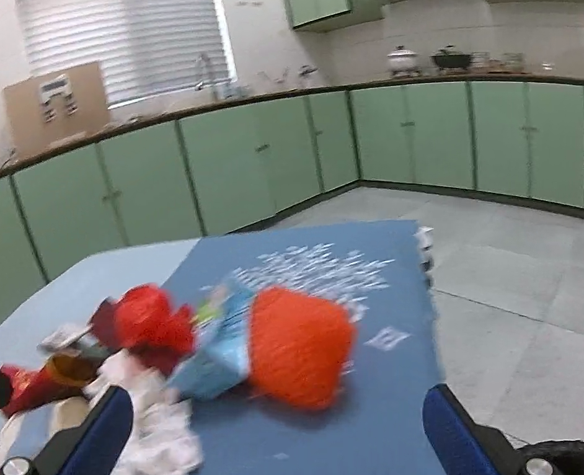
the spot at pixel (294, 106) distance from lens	2.3 m
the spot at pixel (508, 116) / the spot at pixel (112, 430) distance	2.3 m
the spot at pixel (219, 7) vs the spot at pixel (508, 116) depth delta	0.6 m
